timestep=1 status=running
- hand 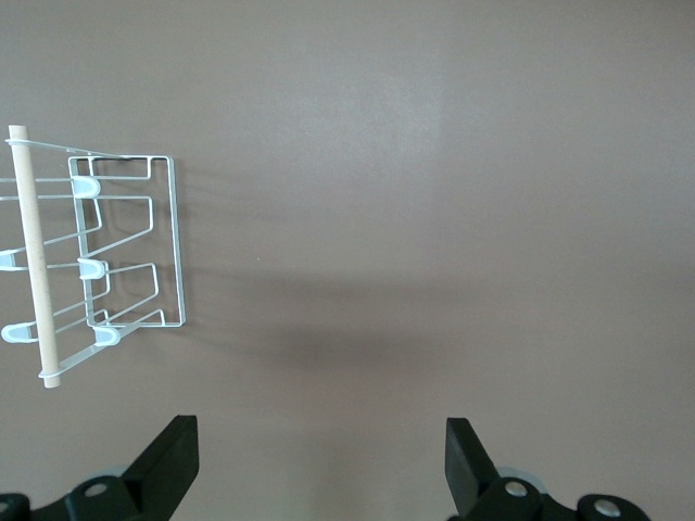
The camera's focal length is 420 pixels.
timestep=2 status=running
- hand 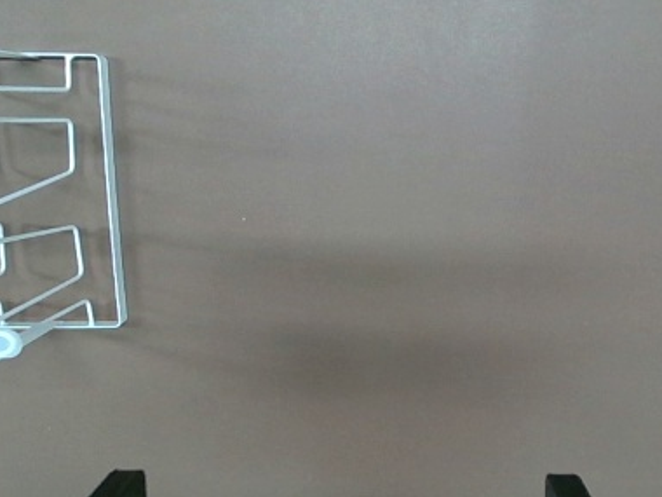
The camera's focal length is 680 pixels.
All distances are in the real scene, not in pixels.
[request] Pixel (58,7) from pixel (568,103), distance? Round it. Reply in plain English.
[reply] That's roughly 41 cm.
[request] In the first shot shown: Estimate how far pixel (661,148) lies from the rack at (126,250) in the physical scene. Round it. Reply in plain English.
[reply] roughly 70 cm
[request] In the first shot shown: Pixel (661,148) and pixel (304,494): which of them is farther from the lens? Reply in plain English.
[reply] That's pixel (304,494).
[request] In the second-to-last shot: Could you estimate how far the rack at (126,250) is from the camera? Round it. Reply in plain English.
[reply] 56 cm or so.
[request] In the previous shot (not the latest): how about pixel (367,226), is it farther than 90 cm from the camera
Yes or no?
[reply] No.
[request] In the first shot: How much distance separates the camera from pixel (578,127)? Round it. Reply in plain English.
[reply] I'd say 52 cm.
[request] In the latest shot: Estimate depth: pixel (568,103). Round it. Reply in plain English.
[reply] 51 cm from the camera.
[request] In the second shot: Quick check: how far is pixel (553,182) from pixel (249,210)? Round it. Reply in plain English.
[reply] Best guess: 25 cm.
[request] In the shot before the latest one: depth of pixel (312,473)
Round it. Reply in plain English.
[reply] It's 62 cm away.
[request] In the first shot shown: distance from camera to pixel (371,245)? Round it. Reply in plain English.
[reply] Maybe 55 cm.
